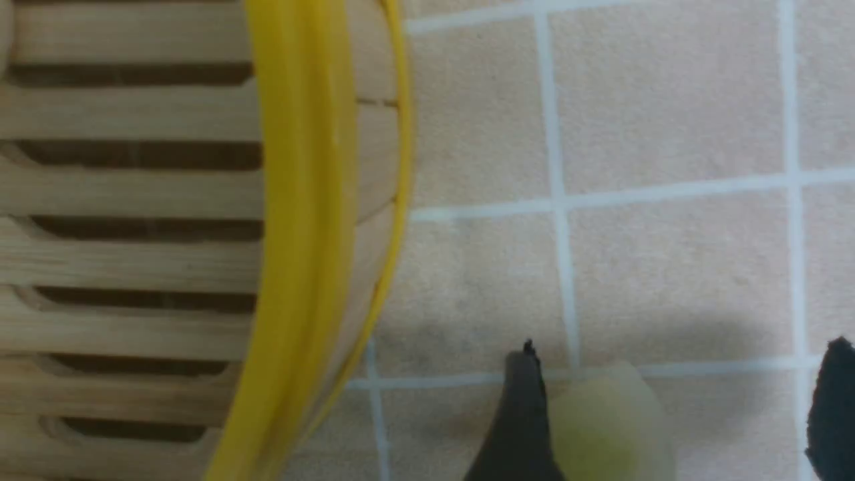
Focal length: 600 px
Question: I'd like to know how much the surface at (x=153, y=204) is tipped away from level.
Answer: 2°

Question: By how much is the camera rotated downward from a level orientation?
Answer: 77°

